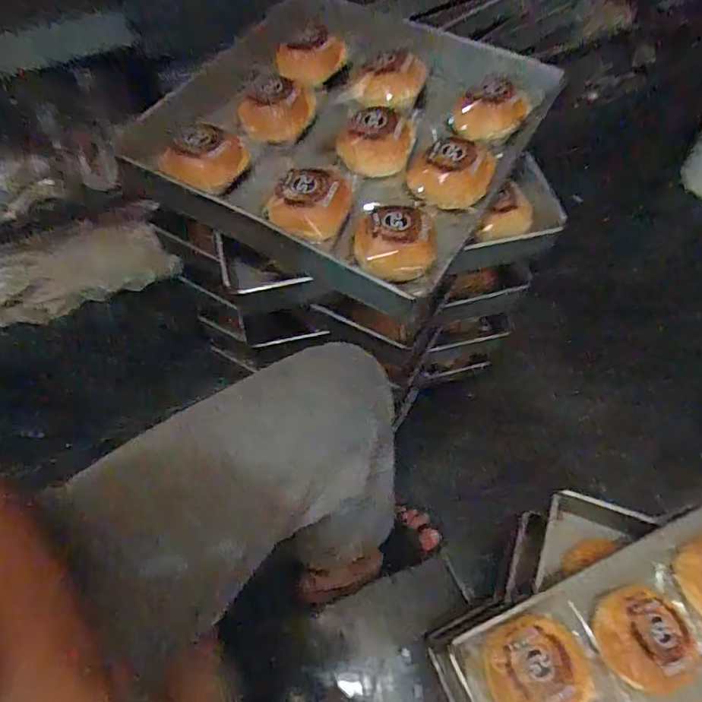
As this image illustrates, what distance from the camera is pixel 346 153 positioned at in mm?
611

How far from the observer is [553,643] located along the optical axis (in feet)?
1.70

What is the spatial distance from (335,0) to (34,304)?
88.3cm

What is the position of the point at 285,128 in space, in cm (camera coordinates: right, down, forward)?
(-8.3, -28.2, 65.6)

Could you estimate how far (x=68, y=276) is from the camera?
3.595ft

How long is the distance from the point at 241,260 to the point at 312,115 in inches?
8.27

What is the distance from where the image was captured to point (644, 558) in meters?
0.58

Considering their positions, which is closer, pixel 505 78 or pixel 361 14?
pixel 505 78

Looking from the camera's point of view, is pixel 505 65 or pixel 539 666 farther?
pixel 505 65

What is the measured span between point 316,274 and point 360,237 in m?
0.08

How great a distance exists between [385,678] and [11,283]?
3.413ft

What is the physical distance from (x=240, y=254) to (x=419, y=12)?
0.64m

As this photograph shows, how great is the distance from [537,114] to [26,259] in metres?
1.00

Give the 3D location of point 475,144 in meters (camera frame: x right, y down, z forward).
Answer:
(0.145, -0.241, 0.604)

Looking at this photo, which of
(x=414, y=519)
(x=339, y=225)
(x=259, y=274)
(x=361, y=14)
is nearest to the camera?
(x=339, y=225)

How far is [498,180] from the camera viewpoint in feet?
1.97

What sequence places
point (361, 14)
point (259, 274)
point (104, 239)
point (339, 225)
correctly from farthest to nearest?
1. point (104, 239)
2. point (361, 14)
3. point (259, 274)
4. point (339, 225)

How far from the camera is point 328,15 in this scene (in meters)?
0.70

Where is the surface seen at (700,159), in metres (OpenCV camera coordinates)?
(0.761, -0.417, 1.125)

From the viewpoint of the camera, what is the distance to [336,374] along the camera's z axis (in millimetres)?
501

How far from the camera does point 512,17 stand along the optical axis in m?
1.04

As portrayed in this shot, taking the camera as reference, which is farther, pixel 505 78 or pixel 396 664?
pixel 396 664

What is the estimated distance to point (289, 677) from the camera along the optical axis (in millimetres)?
793
